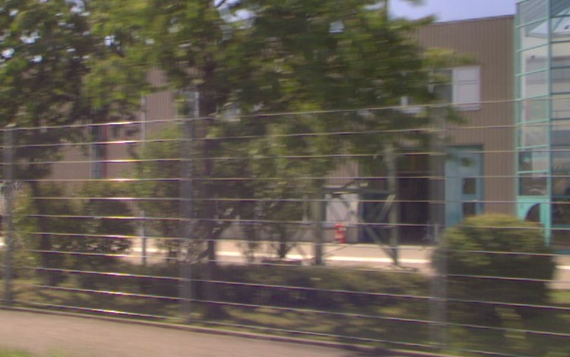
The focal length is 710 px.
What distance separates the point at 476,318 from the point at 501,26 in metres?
28.3

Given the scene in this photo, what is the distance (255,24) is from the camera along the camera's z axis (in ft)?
28.7

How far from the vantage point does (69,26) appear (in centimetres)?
1199

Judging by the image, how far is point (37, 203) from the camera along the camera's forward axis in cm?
1126

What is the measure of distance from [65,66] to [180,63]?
3.79 metres

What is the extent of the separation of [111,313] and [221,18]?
13.6 feet

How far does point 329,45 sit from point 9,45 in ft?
17.5

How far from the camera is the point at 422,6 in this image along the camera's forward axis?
23.8ft

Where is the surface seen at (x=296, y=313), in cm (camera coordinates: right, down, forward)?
(13, 170, 943)

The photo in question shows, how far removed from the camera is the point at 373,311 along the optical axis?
31.3ft

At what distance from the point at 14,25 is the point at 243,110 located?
13.2ft

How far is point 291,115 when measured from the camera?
31.4 ft

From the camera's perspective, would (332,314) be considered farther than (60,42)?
No

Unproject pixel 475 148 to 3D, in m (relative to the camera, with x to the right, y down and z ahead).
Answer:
(8.78, -1.35, 35.09)

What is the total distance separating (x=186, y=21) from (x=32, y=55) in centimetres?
335

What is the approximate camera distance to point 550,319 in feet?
28.9

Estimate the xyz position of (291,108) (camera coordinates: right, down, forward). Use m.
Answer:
(0.06, -0.89, 9.41)

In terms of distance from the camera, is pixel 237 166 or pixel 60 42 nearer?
pixel 60 42

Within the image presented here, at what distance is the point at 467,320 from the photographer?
8.64m

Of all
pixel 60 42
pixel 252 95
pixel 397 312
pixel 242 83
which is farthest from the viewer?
pixel 60 42

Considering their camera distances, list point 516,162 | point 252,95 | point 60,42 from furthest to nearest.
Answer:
point 516,162
point 60,42
point 252,95

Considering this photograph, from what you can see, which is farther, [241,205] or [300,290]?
[241,205]

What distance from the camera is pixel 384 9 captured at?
7.69 m
